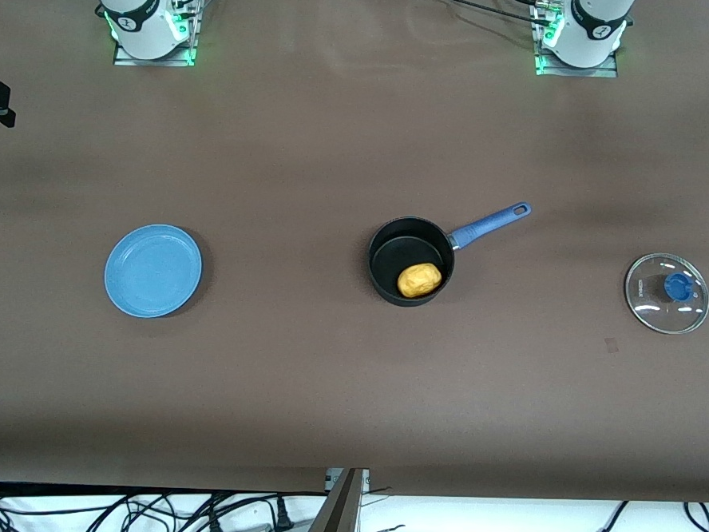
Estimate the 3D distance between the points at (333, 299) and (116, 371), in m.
0.448
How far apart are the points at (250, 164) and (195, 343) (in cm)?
41.0
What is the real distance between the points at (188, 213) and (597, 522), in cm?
100.4
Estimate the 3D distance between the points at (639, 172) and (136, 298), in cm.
112.0
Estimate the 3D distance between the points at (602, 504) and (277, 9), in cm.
129.6
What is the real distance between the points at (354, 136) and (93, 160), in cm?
59.2
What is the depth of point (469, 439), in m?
0.984
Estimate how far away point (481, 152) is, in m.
1.183
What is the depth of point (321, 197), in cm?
114.4
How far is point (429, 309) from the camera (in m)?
1.066
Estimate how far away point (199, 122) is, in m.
1.204
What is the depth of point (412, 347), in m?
1.039
